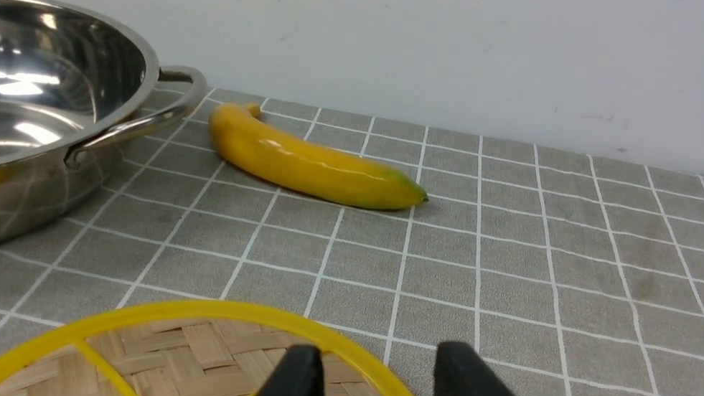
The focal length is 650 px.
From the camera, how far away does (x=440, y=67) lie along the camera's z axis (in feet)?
1.623

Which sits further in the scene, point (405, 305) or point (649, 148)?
point (649, 148)

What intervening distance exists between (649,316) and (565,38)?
0.215 m

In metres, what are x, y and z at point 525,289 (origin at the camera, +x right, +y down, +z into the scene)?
(0.093, 0.049, 0.349)

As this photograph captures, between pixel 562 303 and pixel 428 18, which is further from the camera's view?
pixel 428 18

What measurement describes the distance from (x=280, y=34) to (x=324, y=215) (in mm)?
181

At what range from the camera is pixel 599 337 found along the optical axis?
0.323 m

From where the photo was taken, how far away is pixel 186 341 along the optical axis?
0.861ft

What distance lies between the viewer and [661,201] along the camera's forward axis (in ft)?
1.512

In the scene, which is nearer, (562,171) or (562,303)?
(562,303)

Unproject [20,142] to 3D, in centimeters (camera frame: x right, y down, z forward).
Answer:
(-21.2, -3.6, 41.7)

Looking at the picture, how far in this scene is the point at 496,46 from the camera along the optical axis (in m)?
0.478

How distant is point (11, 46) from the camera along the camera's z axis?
0.438 m

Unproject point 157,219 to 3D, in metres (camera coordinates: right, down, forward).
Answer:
(-0.108, 0.012, 0.362)

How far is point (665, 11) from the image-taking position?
1.463ft

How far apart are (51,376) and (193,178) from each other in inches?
7.15

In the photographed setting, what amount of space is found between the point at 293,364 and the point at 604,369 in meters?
0.241

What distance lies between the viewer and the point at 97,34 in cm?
42.6

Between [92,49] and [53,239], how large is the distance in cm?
15.4

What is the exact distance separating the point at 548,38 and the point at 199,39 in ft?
0.864

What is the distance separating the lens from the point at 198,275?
0.325m
